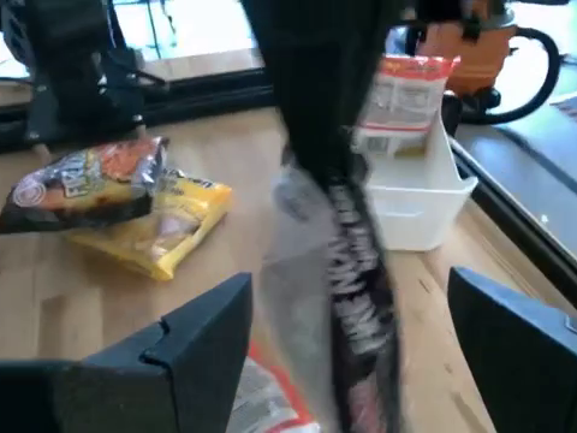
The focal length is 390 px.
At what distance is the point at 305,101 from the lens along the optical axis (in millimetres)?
115

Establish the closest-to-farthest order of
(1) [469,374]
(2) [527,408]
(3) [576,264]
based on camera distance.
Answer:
(2) [527,408], (1) [469,374], (3) [576,264]

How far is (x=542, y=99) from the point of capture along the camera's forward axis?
1934 millimetres

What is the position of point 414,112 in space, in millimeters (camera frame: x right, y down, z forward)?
(131, -108, 398)

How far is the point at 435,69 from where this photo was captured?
37.6 cm

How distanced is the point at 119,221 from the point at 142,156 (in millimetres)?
76

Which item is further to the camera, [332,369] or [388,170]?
[388,170]

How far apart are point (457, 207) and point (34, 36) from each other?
0.410 m

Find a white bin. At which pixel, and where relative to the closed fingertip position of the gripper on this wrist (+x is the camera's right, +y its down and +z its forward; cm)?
(412, 191), offset (7.9, -3.8, 18.9)

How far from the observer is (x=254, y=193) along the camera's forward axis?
0.410m

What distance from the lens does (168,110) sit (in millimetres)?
491

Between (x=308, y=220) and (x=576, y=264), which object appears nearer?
(x=308, y=220)

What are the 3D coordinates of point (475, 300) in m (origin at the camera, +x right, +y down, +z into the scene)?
(0.043, 0.019, 0.086)

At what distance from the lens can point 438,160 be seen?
15.36 inches

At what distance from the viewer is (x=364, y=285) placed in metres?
0.117

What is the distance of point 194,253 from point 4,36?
287 mm

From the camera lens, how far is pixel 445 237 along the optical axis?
362 mm

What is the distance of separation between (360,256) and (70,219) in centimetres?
27.6
